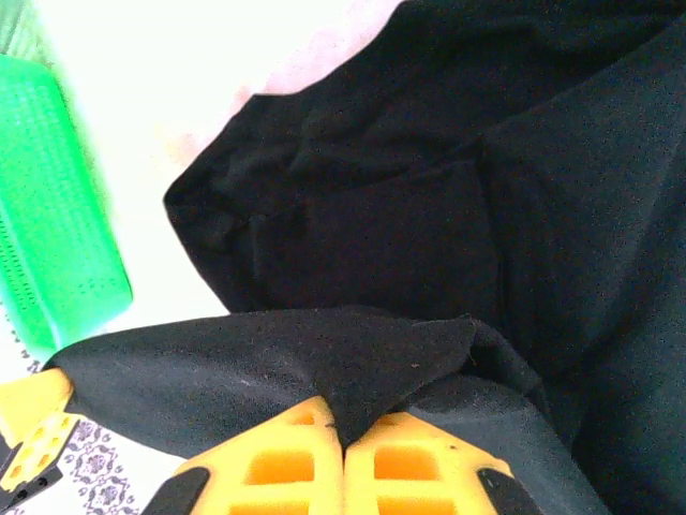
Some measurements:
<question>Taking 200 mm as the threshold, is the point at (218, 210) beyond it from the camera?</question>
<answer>Yes.</answer>
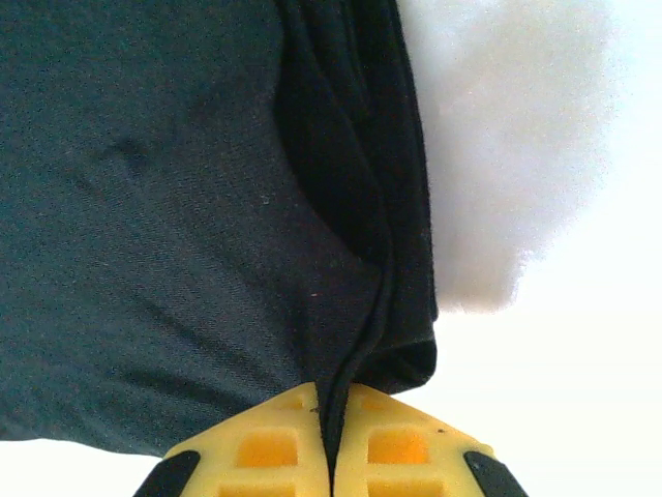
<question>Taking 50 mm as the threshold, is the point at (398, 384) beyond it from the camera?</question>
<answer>Yes.</answer>
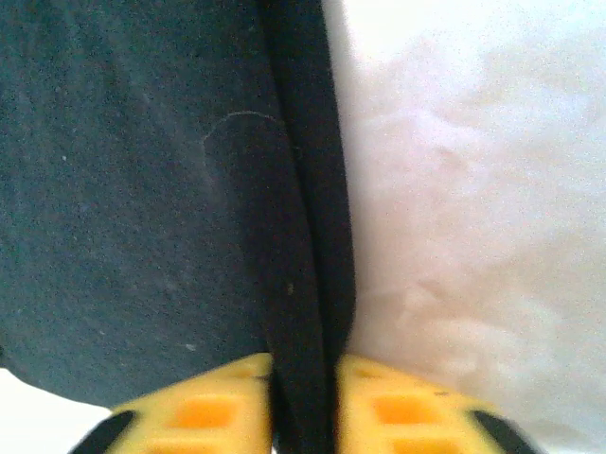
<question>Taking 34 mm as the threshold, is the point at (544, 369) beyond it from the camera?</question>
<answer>Yes.</answer>
